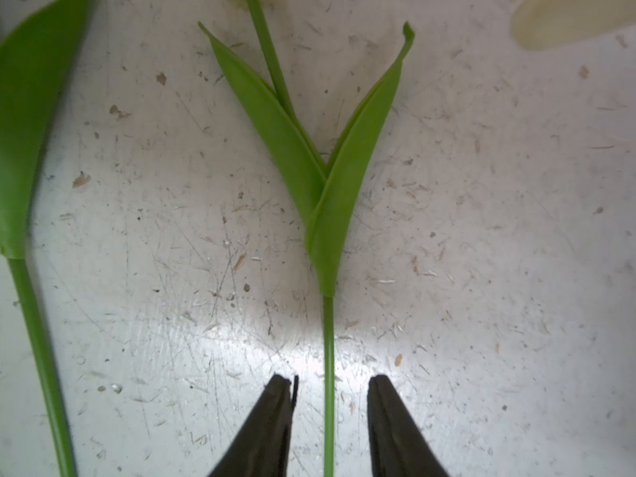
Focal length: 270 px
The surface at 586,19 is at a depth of 124 millimeters.
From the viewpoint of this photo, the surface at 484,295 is 136 millimeters away.
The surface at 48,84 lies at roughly 112 millimeters from the camera.
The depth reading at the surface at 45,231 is 124 millimeters.
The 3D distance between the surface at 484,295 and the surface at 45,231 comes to 211 millimeters.
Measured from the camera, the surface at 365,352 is 136 millimeters away.
